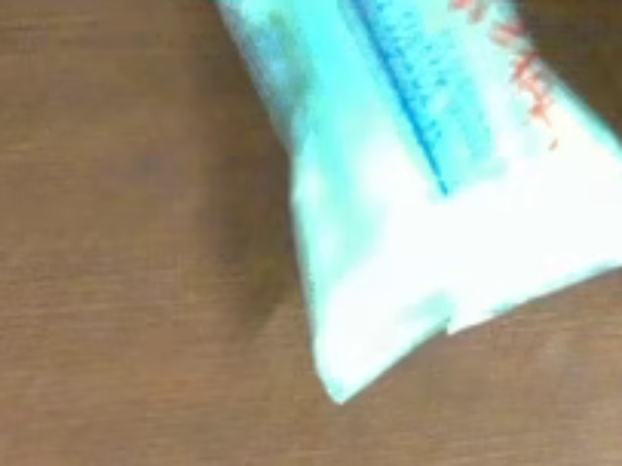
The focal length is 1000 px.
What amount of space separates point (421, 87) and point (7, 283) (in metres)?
0.104

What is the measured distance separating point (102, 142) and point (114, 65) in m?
0.019

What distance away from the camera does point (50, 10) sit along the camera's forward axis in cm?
24.3

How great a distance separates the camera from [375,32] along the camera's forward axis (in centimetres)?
21.1

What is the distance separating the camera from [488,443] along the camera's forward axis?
231mm

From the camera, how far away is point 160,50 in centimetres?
24.3

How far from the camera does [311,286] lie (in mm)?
211

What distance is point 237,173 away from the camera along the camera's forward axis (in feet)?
0.783

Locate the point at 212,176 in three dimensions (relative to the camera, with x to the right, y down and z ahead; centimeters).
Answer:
(-2.3, -1.4, 23.8)

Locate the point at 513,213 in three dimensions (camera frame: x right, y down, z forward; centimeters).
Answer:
(4.4, -0.4, 21.2)

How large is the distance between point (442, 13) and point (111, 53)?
0.268 feet

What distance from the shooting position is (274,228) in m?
0.237

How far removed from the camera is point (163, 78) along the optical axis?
9.51 inches

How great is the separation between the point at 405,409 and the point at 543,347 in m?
0.036

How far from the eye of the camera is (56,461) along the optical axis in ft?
0.740

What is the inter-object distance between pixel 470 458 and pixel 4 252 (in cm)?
11.8

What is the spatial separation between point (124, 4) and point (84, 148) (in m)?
0.037

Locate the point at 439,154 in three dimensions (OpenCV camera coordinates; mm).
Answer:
(27, -17, 210)
